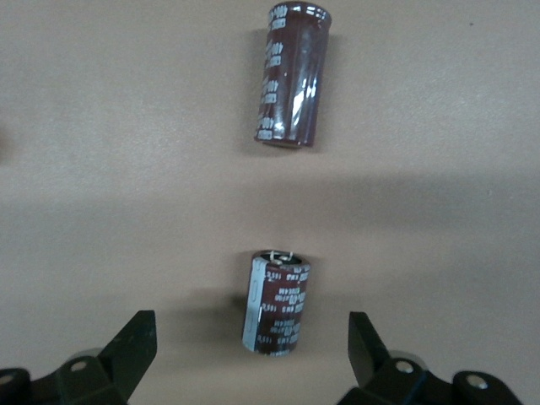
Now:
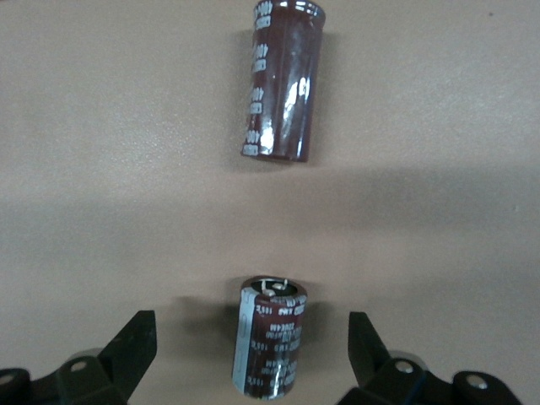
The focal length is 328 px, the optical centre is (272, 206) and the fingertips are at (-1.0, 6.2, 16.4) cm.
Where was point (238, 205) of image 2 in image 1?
[248, 186]
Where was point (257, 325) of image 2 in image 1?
[267, 289]
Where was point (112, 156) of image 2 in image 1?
[134, 139]
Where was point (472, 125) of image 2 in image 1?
[454, 119]
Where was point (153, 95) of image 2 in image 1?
[173, 85]
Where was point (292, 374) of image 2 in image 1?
[296, 334]
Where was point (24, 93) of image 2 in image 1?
[52, 79]
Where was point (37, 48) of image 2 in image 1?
[66, 38]
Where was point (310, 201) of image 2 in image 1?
[313, 183]
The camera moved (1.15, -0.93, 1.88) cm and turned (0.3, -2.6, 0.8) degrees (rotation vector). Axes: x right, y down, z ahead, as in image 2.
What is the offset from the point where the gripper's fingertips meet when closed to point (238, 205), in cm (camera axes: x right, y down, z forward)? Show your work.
Match in image 1: (248, 186)
Lens distortion: small
Without the rotation = (248, 186) rotated by (-0.3, 2.6, -0.8) degrees = (263, 188)
Shift in x = 263 − 238 = 25 px
Pixels from centre = 263 − 272 = -9 px
Depth = (focal length × move right − pixels from centre × move ahead) ÷ shift = (328 × 1.15 − (-9) × 1.88) ÷ 25 = (377.2 − (-16.92)) ÷ 25 = 394.12 ÷ 25 = 15.8 cm
Right of the camera = (x − centre x) × depth ÷ focal length = (238 − 272) × 15.8 ÷ 328 = -1.6 cm
Down from the camera = (y − centre y) × depth ÷ focal length = (205 − 206) × 15.8 ÷ 328 = 0.0 cm
From the fingertips = (right, down, depth) − fingertips = (-1.6, 0.0, 15.8) − (-1.0, 6.2, 16.4) = (-0.6, -6.2, -0.6) cm
Is that point where the fingertips would close? no
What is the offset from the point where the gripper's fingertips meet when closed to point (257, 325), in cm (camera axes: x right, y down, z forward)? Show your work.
Match in image 1: (267, 289)
Lens distortion: small
Without the rotation = (267, 289) rotated by (-0.3, 2.6, -0.8) degrees = (283, 291)
Shift in y = 291 − 325 = -34 px
Pixels from centre = 291 − 206 = 85 px
Depth = (focal length × move down − pixels from centre × move ahead) ÷ shift = (328 × (-0.93) − 85 × 1.88) ÷ (-34) = (-305.04 − 159.8) ÷ (-34) = -464.84 ÷ (-34) = 13.7 cm
Right of the camera = (x − centre x) × depth ÷ focal length = (257 − 272) × 13.7 ÷ 328 = -0.6 cm
Down from the camera = (y − centre y) × depth ÷ focal length = (325 − 206) × 13.7 ÷ 328 = 5.0 cm
From the fingertips = (right, down, depth) − fingertips = (-0.6, 5.0, 13.7) − (-1.0, 6.2, 16.4) = (0.4, -1.2, -2.7) cm
Is that point where the fingertips would close? maybe
